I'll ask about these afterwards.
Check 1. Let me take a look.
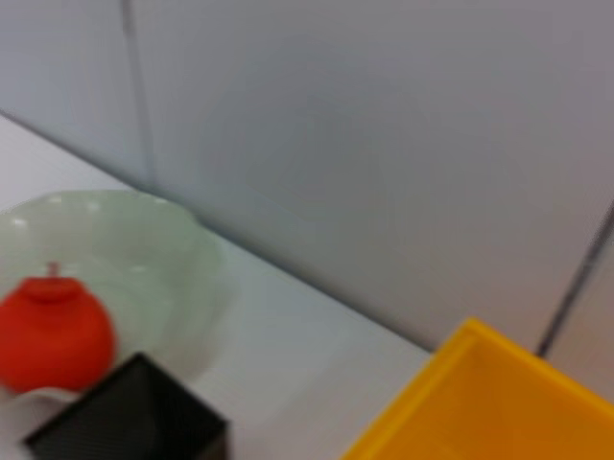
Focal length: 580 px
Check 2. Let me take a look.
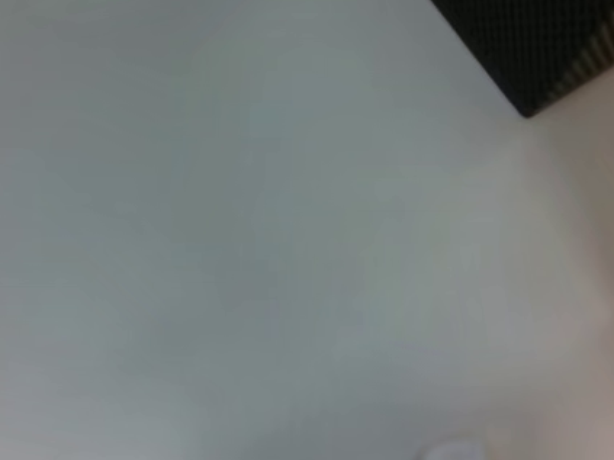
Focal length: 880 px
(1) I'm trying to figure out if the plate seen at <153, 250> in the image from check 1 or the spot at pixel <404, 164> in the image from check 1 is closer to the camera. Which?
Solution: The nearer one is the spot at pixel <404, 164> in the image from check 1.
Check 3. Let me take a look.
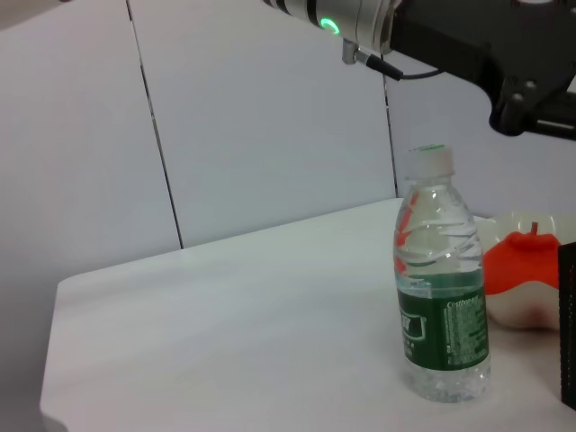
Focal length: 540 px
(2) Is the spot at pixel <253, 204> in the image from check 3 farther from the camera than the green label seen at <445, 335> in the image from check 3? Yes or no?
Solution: Yes.
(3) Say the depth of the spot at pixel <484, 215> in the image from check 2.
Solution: 223 mm.
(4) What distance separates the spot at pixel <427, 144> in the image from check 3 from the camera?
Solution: It's 888 mm away.
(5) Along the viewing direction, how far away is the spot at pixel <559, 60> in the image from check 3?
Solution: The spot at pixel <559, 60> in the image from check 3 sits about 340 mm away.
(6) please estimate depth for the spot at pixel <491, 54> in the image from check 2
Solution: Close to 226 mm.
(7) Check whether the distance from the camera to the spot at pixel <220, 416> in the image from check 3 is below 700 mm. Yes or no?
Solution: Yes.
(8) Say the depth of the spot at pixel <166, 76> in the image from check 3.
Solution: I'd say 845 mm.
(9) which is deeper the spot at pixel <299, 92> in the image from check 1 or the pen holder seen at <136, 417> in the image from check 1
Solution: That's the spot at pixel <299, 92> in the image from check 1.
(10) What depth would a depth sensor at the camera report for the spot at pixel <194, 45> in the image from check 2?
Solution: Estimated at 234 mm.
